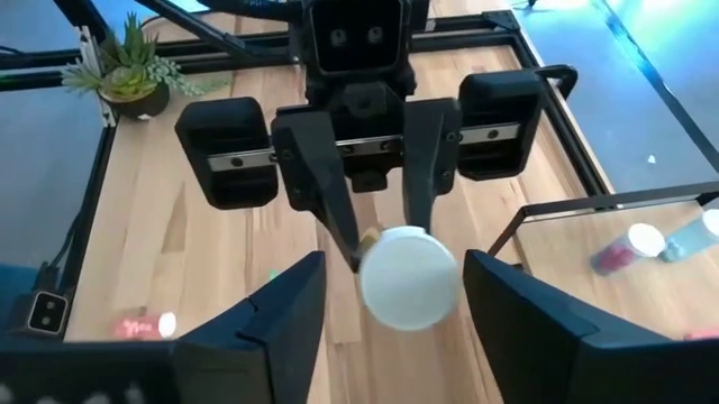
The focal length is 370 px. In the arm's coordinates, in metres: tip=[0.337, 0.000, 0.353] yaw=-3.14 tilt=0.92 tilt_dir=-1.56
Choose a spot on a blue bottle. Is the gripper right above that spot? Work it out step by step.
Blue bottle: pixel (694, 237)
Spot straight below the gripper: (401, 264)
Error right in the picture ≈ 0.267 m
Error up in the picture ≈ 0.097 m
Picture right, in the arm's axes = (cos(yaw), sin(yaw)) = (cos(-3.14), sin(-3.14)) = (-1.000, -0.002)
Picture up, in the arm's axes = (-sin(yaw), cos(yaw)) = (0.002, -1.000)
Move = error right × picture right + error up × picture up = 0.267 × (-1.000, -0.002) + 0.097 × (0.002, -1.000) = (-0.267, -0.098) m
New position = tip + move = (0.337, 0.000) + (-0.267, -0.098) = (0.070, -0.098) m
Length of the move = √((-0.267)² + (-0.098)²) = 0.284 m
Lined up (within 0.02 m)? 0.284 ≥ 0.02, so no
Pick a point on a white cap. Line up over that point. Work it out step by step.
White cap: pixel (408, 265)
Spot straight below the gripper: (401, 264)
Error right in the picture ≈ 0.001 m
Error up in the picture ≈ -0.005 m
Picture right, in the arm's axes = (cos(yaw), sin(yaw)) = (cos(-3.14), sin(-3.14)) = (-1.000, -0.002)
Picture up, in the arm's axes = (-sin(yaw), cos(yaw)) = (0.002, -1.000)
Move = error right × picture right + error up × picture up = 0.001 × (-1.000, -0.002) + (-0.005) × (0.002, -1.000) = (-0.001, 0.005) m
New position = tip + move = (0.337, 0.000) + (-0.001, 0.005) = (0.336, 0.005) m
Length of the move = √((-0.001)² + 0.005²) = 0.005 m
Lined up before the move (within 0.02 m)? 0.005 < 0.02, so yes
